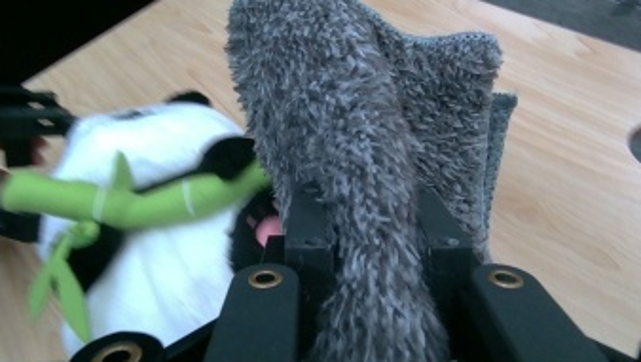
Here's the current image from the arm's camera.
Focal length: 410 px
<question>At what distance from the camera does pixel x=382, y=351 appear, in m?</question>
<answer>approx. 0.065 m</answer>
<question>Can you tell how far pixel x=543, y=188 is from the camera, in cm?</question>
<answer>approx. 28.0 cm</answer>
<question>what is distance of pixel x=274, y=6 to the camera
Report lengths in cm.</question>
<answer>approx. 10.7 cm</answer>
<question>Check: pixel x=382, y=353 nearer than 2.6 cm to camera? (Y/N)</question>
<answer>N</answer>
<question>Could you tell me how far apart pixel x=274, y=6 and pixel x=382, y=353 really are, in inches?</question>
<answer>approx. 3.4 in</answer>
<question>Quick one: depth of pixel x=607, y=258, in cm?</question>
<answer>approx. 24.4 cm</answer>
